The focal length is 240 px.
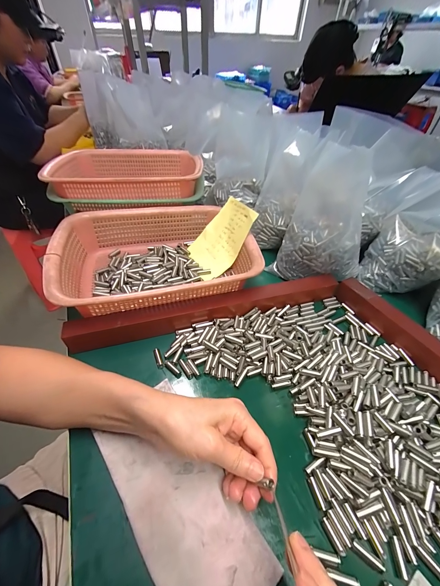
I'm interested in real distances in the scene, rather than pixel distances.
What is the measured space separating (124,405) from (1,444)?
352mm

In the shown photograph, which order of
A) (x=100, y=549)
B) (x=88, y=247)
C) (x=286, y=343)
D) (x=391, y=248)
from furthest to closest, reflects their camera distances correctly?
(x=88, y=247), (x=391, y=248), (x=286, y=343), (x=100, y=549)

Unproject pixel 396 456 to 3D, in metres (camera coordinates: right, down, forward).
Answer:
(0.168, 0.156, 0.232)

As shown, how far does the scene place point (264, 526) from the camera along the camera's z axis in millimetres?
213

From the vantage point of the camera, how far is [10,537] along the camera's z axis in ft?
0.904

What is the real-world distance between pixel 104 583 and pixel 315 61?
1411 mm

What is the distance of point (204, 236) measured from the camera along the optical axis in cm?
47.8

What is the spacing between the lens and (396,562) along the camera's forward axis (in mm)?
198

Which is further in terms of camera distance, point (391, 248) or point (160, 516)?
point (391, 248)

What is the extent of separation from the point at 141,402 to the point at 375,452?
0.228 m

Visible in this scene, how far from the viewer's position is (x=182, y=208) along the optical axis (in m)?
0.470

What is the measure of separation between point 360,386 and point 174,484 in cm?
22.2

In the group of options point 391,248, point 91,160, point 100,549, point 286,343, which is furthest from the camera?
point 91,160

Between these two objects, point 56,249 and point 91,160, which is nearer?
point 56,249

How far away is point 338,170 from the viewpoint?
0.342m

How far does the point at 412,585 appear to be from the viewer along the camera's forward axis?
191 millimetres

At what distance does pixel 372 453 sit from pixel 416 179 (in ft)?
1.241

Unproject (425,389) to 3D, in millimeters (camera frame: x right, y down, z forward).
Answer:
(251, 118, 296)

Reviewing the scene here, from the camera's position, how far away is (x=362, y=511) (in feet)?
0.700

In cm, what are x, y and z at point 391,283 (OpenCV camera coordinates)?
(29.1, -1.5, 41.0)

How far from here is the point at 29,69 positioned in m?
1.450

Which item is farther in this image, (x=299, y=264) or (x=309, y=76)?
(x=309, y=76)

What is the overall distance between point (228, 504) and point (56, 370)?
0.679ft
